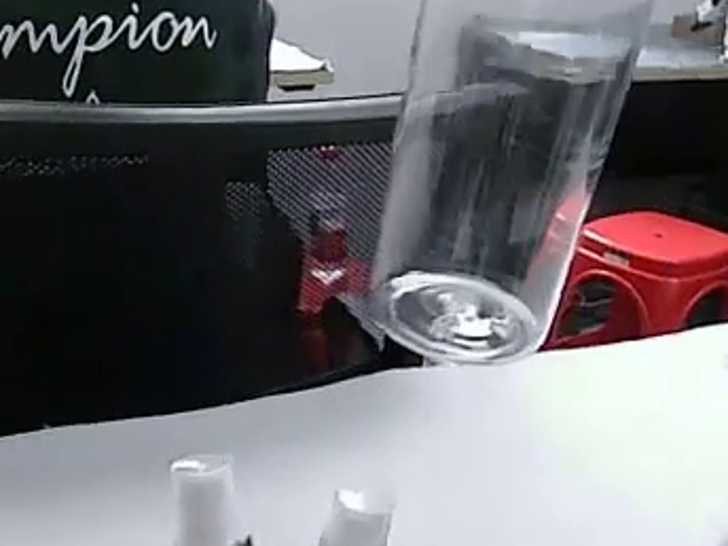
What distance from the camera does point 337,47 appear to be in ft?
7.198

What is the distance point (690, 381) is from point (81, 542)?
1.356ft

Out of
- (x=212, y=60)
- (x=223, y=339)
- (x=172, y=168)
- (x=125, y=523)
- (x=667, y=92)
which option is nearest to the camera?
(x=125, y=523)

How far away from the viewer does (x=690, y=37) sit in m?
2.345

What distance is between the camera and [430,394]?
24.13 inches

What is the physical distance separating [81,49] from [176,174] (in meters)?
0.390

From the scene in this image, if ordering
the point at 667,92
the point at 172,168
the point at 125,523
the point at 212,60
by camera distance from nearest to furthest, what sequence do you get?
the point at 125,523 → the point at 172,168 → the point at 212,60 → the point at 667,92

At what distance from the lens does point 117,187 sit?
559 millimetres

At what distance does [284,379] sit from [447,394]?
154mm

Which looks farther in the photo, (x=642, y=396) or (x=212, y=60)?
(x=212, y=60)

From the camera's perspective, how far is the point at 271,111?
0.546m

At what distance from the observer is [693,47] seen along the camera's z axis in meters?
2.253

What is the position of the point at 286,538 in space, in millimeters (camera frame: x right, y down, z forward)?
(-39, 134, 471)

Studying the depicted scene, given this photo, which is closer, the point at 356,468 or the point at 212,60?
the point at 356,468

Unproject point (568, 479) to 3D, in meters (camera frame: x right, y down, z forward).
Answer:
(0.115, 0.116, 0.533)

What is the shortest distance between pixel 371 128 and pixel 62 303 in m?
0.229

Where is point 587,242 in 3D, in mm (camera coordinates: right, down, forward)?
(422, -56, 1836)

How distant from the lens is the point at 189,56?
95.3 cm

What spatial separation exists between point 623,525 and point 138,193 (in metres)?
0.332

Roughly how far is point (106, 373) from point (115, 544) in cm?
21.1

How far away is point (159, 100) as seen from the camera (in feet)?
3.090

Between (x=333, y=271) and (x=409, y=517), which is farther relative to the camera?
(x=333, y=271)

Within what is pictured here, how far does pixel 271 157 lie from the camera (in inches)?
23.06
